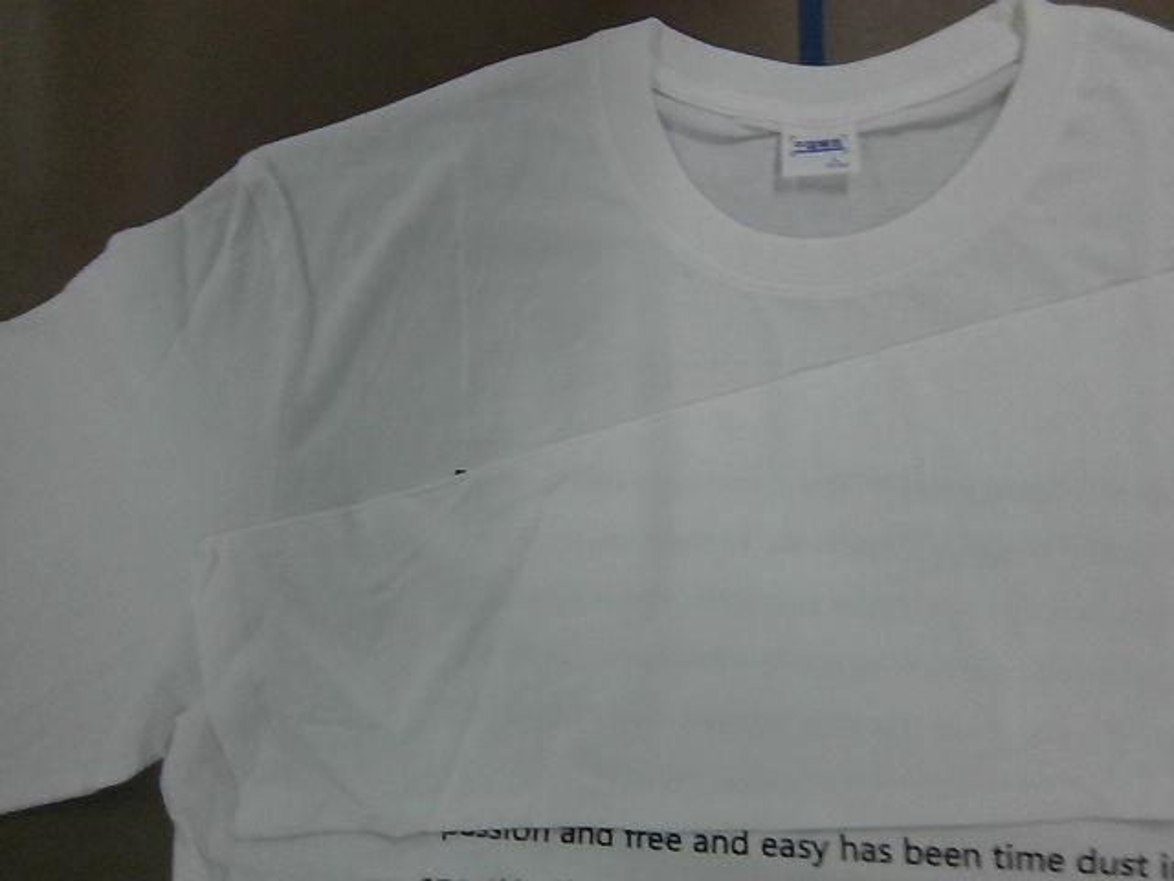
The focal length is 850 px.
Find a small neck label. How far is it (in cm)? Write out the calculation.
Position in the image: (813, 151)
Edges: (781, 153), (858, 151)
Span in the image = √((858 − 781)² + (153 − 151)²) = 77 px
True span ≈ 3.1 cm
Distance from the camera = focal length × true span / span in the image = 850 × 3.1 / 77 = 34.2 cm
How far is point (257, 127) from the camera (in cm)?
37.9
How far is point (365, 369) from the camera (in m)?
0.360
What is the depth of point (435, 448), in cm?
35.2
